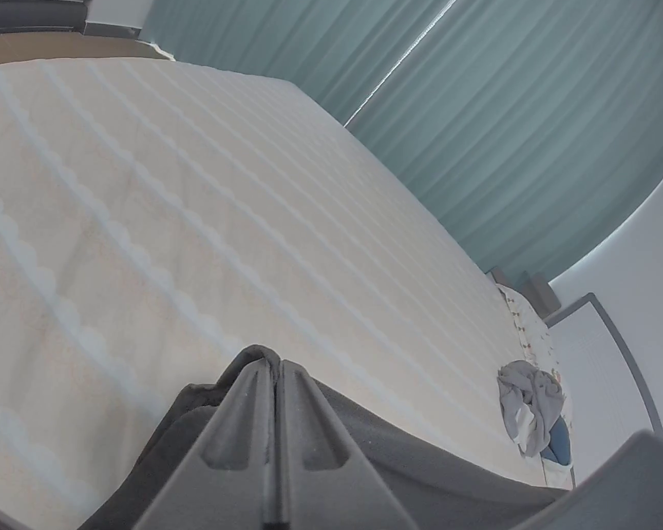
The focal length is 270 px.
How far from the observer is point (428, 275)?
66.9 cm

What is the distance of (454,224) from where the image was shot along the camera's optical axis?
5.237 ft

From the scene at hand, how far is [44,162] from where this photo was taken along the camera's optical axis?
0.146 metres

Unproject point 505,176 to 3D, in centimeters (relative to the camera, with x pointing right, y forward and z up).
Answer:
(101.7, 138.4, 46.9)

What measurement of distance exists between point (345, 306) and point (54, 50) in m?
1.958

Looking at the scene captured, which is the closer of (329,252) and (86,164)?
(86,164)

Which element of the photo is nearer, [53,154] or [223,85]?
[53,154]

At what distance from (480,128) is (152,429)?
1.683m

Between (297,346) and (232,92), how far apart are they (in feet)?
1.972

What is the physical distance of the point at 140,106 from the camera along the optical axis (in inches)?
11.05

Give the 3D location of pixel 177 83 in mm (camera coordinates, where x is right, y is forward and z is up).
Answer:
(-285, 384, 351)

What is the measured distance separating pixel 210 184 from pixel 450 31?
4.914 feet

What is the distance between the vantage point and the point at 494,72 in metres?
1.087

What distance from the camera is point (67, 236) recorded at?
144 mm

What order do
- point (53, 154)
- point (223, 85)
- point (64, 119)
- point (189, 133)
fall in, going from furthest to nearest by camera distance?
point (223, 85) → point (189, 133) → point (64, 119) → point (53, 154)

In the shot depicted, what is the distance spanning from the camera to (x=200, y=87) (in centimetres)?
43.4

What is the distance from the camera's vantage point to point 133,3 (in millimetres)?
953

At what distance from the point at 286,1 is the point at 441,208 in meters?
1.492

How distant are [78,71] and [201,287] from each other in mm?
393

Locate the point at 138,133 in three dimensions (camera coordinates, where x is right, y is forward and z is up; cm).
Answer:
(-24.2, 25.6, 16.7)

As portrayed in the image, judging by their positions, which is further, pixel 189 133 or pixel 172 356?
pixel 189 133

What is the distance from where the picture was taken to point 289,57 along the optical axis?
1217 millimetres

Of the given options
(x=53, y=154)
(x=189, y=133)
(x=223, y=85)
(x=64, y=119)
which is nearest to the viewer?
(x=53, y=154)
